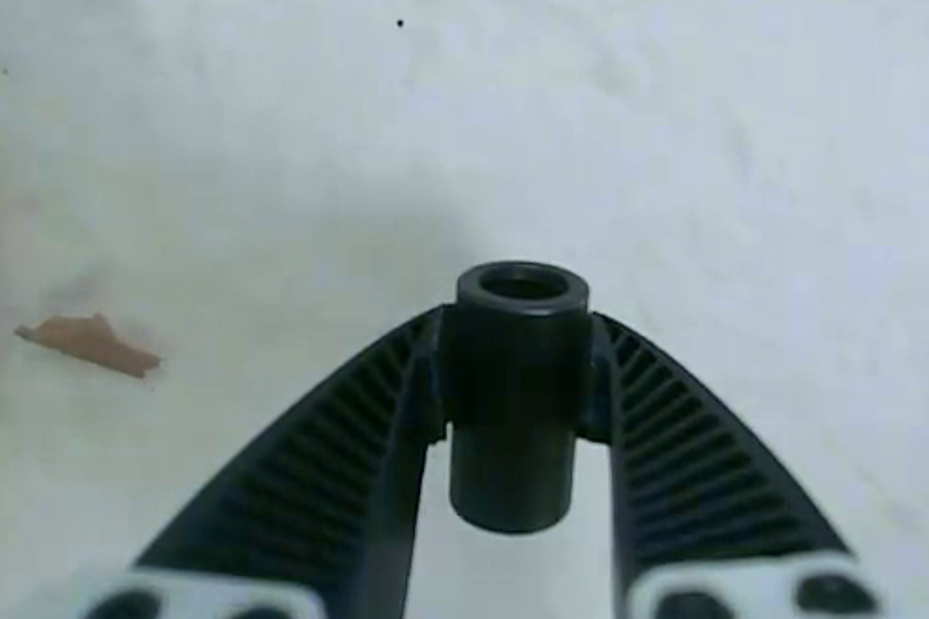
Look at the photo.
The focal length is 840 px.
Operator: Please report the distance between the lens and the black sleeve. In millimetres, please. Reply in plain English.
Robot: 121 millimeters from the camera.
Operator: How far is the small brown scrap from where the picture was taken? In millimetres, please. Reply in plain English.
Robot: About 158 millimeters.
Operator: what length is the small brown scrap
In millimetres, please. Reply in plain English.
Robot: Maybe 22 millimeters.
